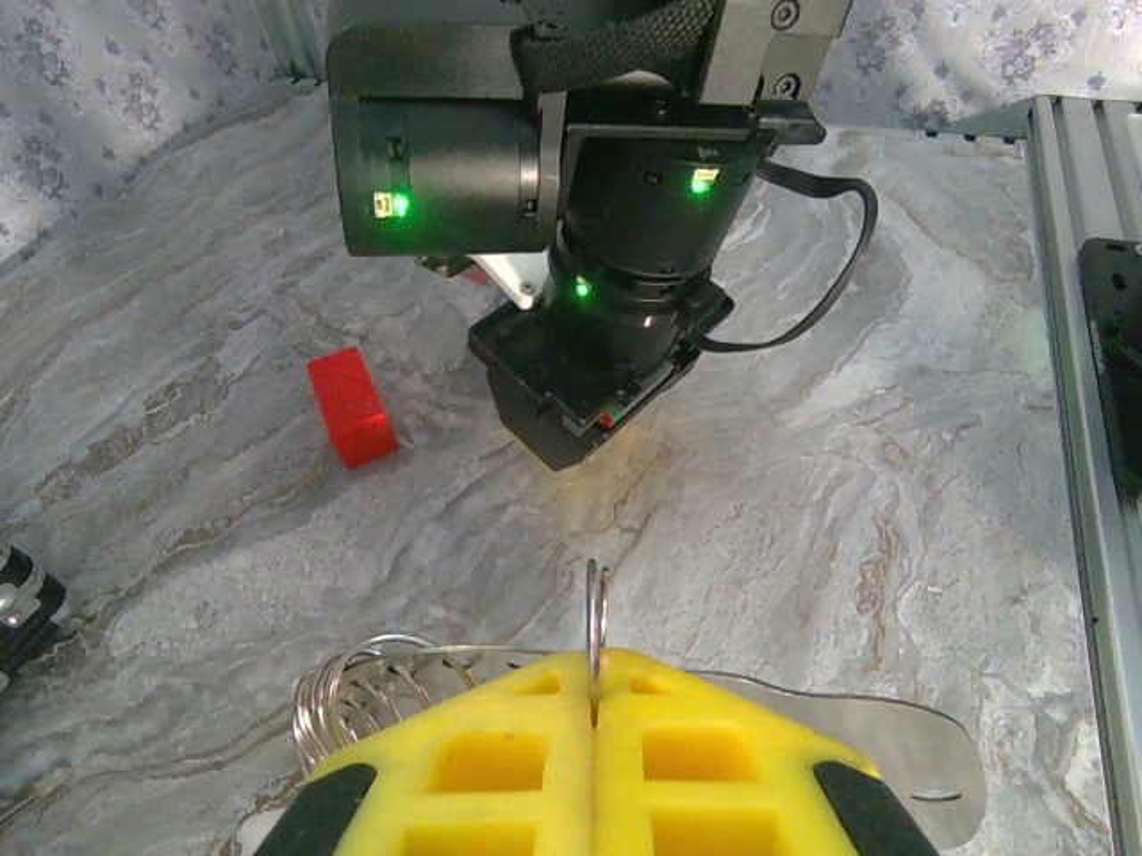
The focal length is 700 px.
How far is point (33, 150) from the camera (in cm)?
54.5
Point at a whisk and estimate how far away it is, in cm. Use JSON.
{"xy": [900, 749], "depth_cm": 26.0}
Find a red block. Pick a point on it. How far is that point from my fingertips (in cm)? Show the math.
Where the fingertips would meet: pixel (589, 692), depth ≈ 9.3 cm
Red block: pixel (350, 409), depth ≈ 36.0 cm
Ahead = object depth - fingertip depth = 36.0 - 9.3 = 26.7 cm
Right of the fingertips ≈ -11.9 cm
Down from the fingertips ≈ -4.5 cm
Distance = √(ahead² + right² + down²) = √(26.7² + (-11.9)² + (-4.5)²) = 29.6 cm
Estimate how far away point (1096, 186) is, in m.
0.49
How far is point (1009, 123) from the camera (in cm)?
59.2
